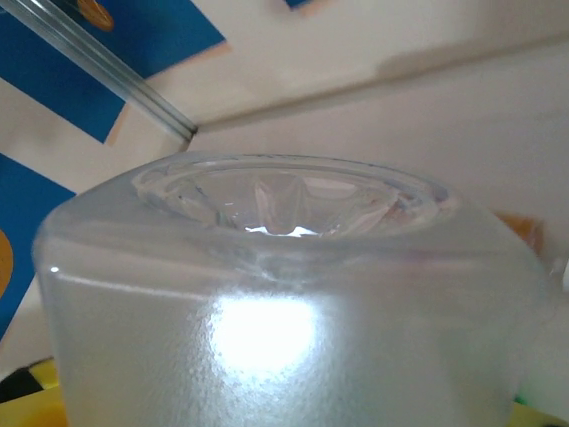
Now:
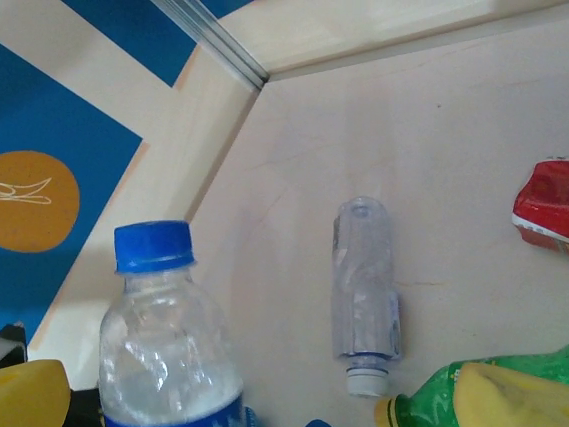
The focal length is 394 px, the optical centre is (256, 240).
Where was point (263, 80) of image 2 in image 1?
[192, 132]
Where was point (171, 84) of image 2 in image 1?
[103, 141]
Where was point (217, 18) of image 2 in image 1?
[144, 79]
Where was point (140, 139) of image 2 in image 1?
[73, 194]
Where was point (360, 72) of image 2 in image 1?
[276, 126]
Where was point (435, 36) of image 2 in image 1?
[335, 94]
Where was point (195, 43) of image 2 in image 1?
[124, 102]
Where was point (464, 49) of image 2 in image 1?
[358, 106]
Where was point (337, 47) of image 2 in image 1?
[255, 103]
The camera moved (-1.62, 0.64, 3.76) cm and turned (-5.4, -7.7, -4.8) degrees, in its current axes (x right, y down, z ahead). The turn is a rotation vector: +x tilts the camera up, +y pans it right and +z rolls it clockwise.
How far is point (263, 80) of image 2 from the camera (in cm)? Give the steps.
Match in image 1: (192, 132)
Lens distortion: small
Without the rotation = (192, 132) rotated by (5.4, 7.7, 4.8) degrees = (255, 89)
Parallax in y = 89 − 80 = 9 px, too small to triangulate
Depth ≈ 78.8 cm
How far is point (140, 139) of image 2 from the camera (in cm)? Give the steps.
Match in image 1: (73, 194)
Lens distortion: small
Without the rotation = (73, 194) rotated by (5.4, 7.7, 4.8) degrees = (137, 147)
Parallax in y = 147 − 139 = 8 px, too small to triangulate
Depth ≈ 69.3 cm
